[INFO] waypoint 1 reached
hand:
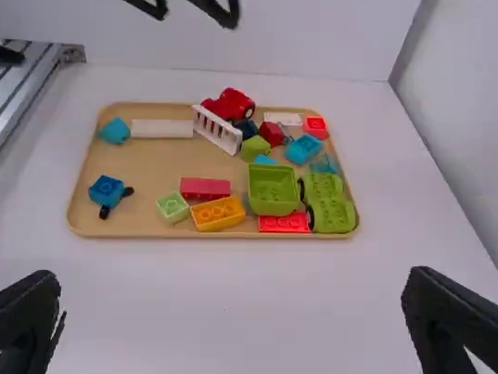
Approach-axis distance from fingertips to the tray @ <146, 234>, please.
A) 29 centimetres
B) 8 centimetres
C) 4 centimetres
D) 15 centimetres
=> A) 29 centimetres
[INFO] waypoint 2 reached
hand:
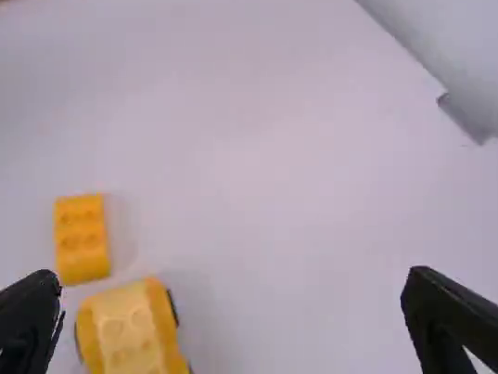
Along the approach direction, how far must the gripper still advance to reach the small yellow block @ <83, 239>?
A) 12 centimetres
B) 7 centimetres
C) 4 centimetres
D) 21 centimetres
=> A) 12 centimetres
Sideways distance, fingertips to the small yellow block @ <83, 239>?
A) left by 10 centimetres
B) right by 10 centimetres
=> A) left by 10 centimetres
